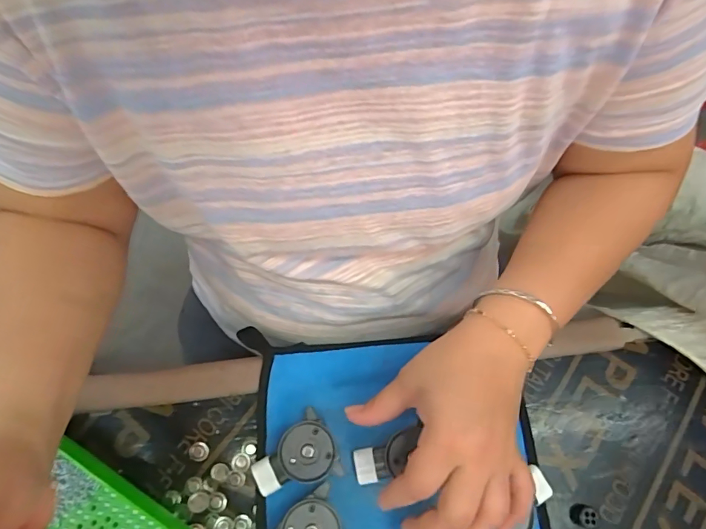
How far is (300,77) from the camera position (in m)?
0.23

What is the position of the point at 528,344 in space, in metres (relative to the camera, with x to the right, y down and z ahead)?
(0.114, 0.053, 0.279)

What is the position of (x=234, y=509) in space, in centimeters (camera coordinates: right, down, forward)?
(-9.2, 19.0, 32.6)

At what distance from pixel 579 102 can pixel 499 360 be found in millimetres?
162

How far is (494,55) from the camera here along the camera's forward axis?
0.23m

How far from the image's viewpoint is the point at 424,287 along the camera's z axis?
0.37 meters

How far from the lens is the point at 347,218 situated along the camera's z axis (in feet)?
0.95

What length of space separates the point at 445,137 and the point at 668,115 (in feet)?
0.47

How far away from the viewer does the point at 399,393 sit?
284mm

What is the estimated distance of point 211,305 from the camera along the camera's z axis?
461 millimetres

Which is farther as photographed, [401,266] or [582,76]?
[401,266]

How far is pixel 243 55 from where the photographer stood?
0.22 metres

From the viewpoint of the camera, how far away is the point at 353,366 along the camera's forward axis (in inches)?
14.12

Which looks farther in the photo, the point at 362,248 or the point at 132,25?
the point at 362,248

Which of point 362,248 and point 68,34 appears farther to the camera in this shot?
point 362,248

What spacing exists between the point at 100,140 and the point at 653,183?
1.218 ft

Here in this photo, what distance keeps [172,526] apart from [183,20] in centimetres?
32.3

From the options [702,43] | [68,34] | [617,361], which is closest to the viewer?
[68,34]

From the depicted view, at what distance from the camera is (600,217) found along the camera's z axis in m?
0.32

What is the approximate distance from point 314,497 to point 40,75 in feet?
1.01

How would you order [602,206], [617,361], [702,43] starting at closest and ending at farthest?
[702,43] → [602,206] → [617,361]

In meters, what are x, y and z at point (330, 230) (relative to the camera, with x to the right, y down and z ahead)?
(-0.015, -0.023, 0.297)

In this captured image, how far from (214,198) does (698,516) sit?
43.9cm
